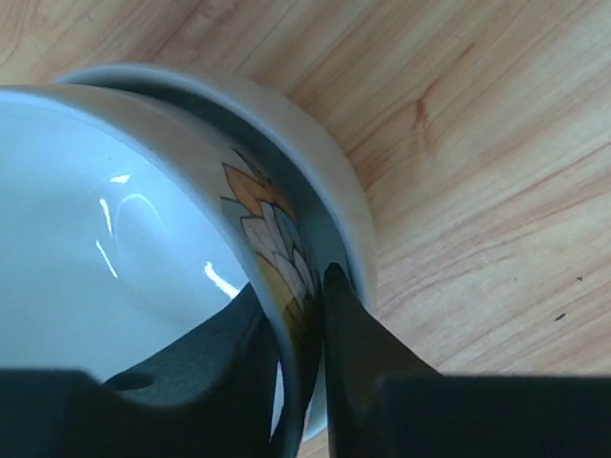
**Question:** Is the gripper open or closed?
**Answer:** Mostly closed, around the bowl's rim

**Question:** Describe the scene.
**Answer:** A gripper with dark fingers is at the rim of a shiny white bowl, which sits over or inside another pale round dish. The upper bowl has a leaf or petal pattern in orange, yellow, white and grey on its outside. They are on a light wood-grain surface.

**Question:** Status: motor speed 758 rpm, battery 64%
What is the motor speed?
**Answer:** The motor speed is 758 rpm.

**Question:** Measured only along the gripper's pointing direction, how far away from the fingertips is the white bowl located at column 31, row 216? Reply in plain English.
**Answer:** To be level with the white bowl located at column 31, row 216, the gripper must still advance 1.4 cm.

